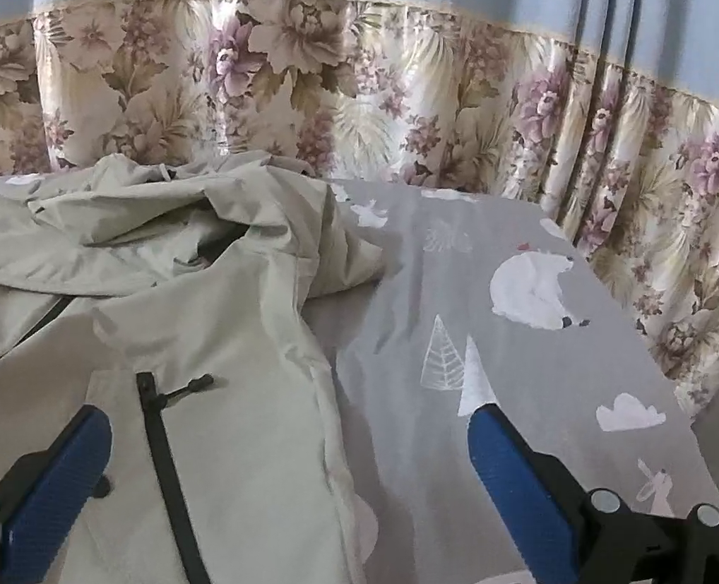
the spot at x=104, y=373/the spot at x=577, y=378 farther from lens	The spot at x=577, y=378
the spot at x=280, y=55/the spot at x=283, y=521 farther from lens	The spot at x=280, y=55
the spot at x=599, y=212/the spot at x=58, y=392 farther from lens	The spot at x=599, y=212
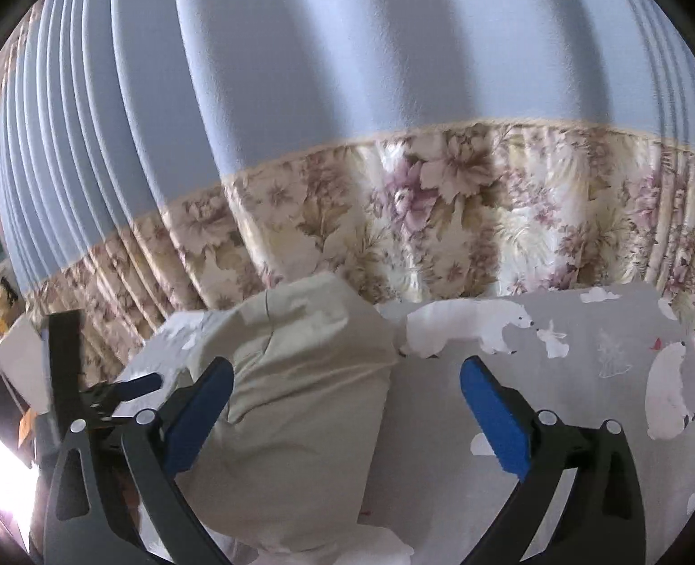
the spot at x=540, y=406/the spot at x=148, y=171 farther from lens	The spot at x=148, y=171
the spot at x=541, y=289/the spot at x=459, y=329 farther from lens	The spot at x=541, y=289
the spot at x=334, y=138/the spot at x=260, y=316 farther from lens	The spot at x=334, y=138
